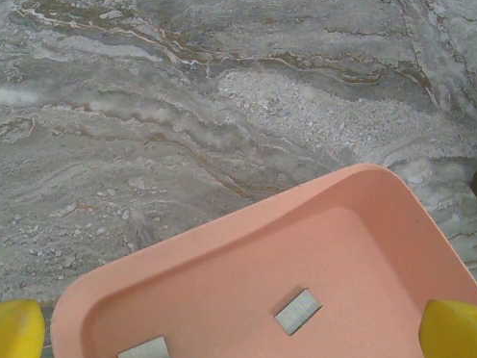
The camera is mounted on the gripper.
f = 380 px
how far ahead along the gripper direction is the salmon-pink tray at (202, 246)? 9.1 cm
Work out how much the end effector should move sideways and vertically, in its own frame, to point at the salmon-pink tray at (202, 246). Left by 1.4 cm and down by 4.3 cm
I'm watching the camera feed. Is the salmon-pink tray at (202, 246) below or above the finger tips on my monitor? Above
